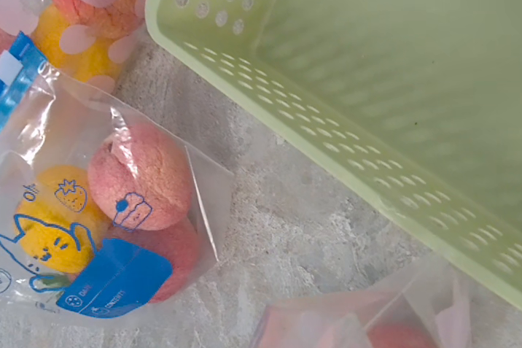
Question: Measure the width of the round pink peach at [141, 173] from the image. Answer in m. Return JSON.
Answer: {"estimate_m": 0.058}

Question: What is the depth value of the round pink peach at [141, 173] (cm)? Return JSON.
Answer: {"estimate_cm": 28.8}

